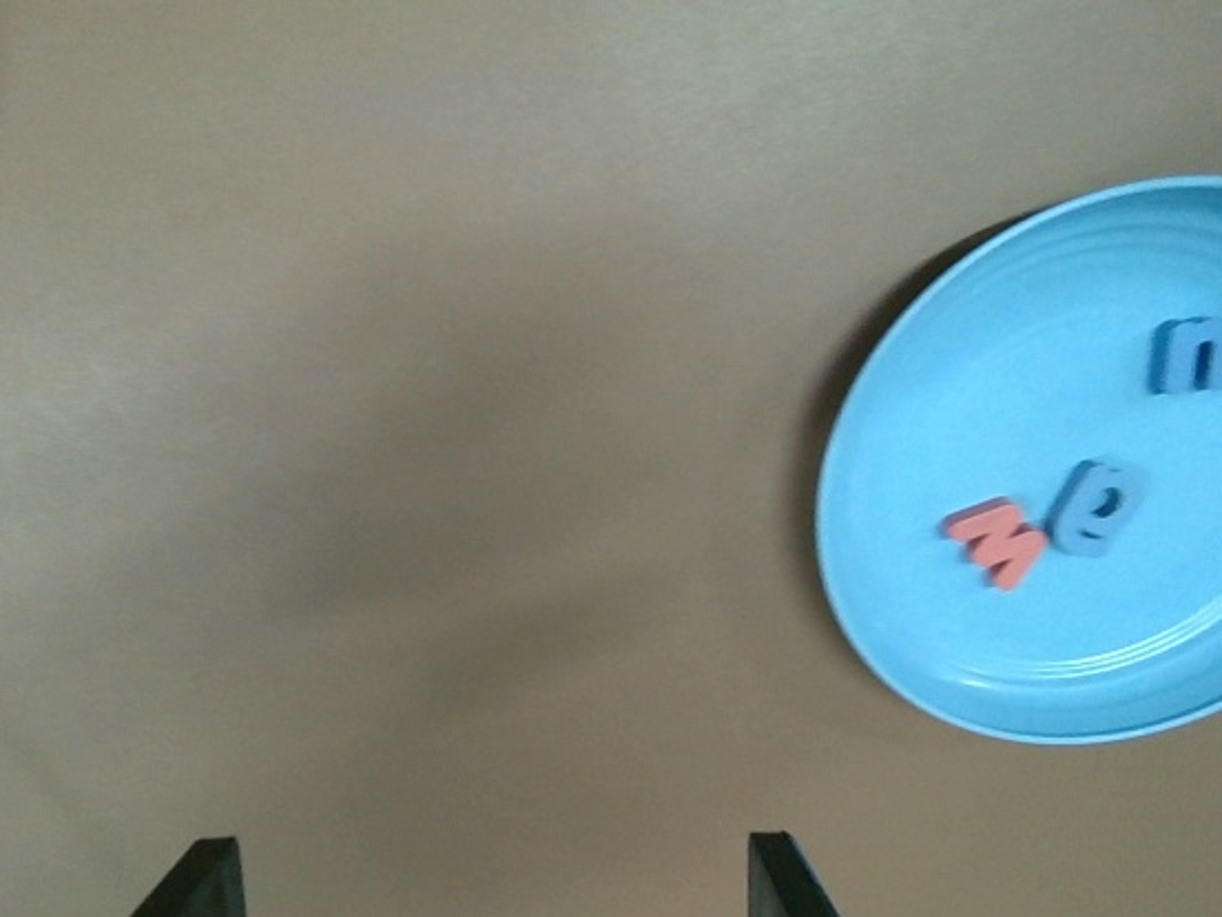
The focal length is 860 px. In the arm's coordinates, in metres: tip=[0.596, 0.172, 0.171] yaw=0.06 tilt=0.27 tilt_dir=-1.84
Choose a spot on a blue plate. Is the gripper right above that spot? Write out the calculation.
Blue plate: pixel (1015, 377)
Going straight down, the gripper lands at: (559, 525)
Error right in the picture ≈ 0.158 m
Error up in the picture ≈ 0.057 m
Picture right, in the arm's axes = (cos(yaw), sin(yaw)) = (cos(0.06), sin(0.06)) = (0.998, 0.060)
Picture up, in the arm's axes = (-sin(yaw), cos(yaw)) = (-0.060, 0.998)
Move = error right × picture right + error up × picture up = 0.158 × (0.998, 0.060) + 0.057 × (-0.060, 0.998) = (0.154, 0.066) m
Goal = tip + move = (0.596, 0.172) + (0.154, 0.066) = (0.750, 0.238) m
Distance to move = √(0.154² + 0.066²) = 0.168 m
Lined up (within 0.02 m)? 0.168 ≥ 0.02, so no
